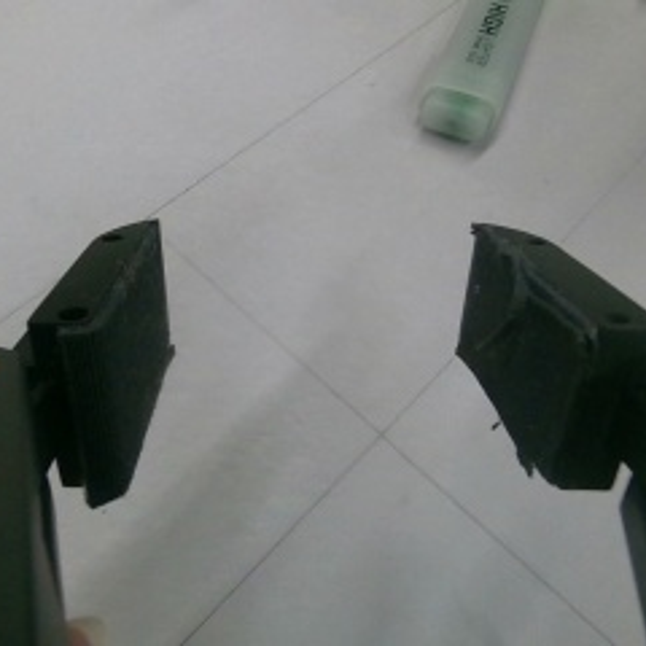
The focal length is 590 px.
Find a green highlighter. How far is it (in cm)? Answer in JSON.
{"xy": [480, 63], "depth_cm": 18.6}
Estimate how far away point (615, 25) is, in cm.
21.9
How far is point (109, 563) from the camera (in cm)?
12.6
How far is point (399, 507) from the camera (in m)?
0.133
